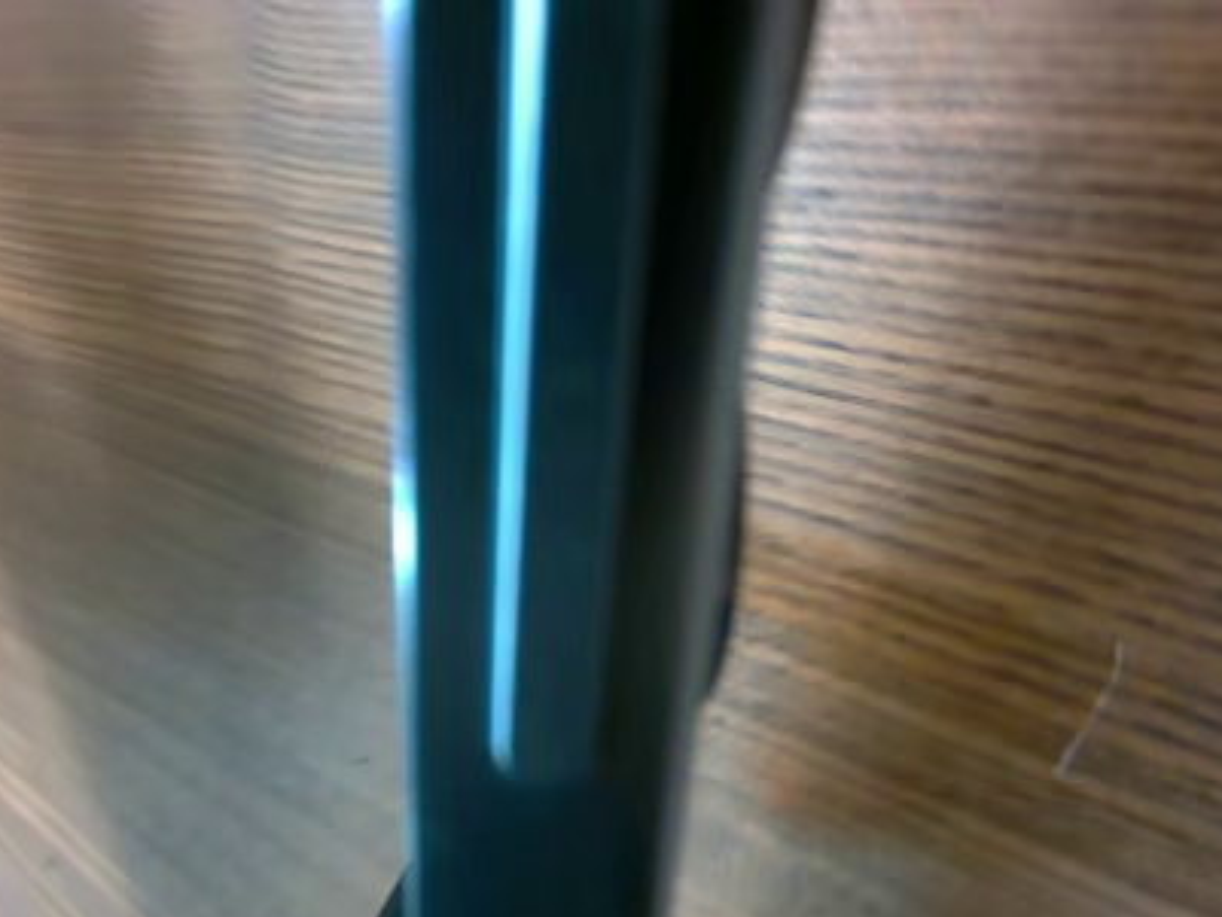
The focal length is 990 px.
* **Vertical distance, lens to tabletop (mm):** 121
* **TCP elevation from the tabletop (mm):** 56
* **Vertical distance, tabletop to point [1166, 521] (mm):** 0
